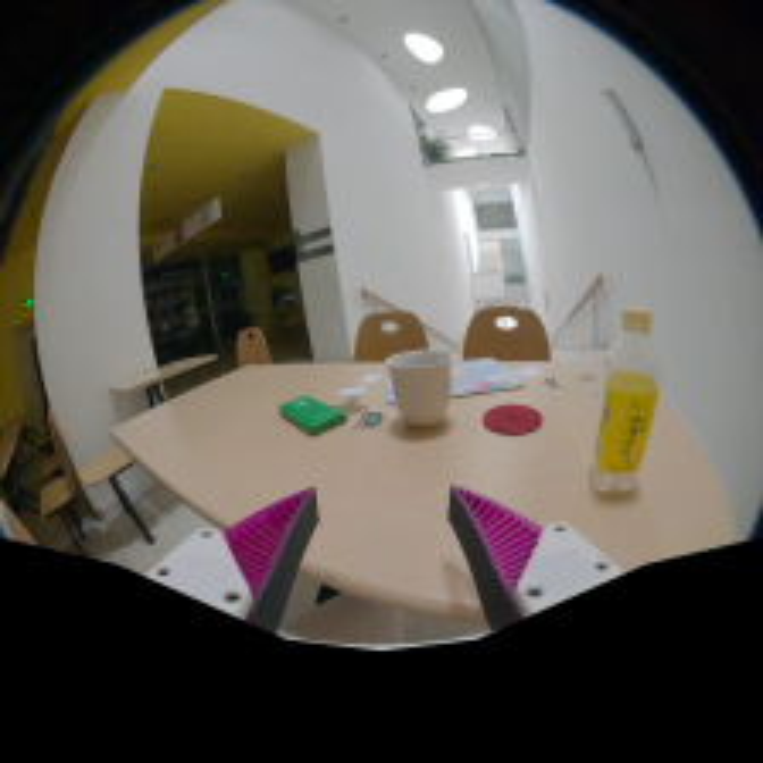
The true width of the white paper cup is 2.6 inches.
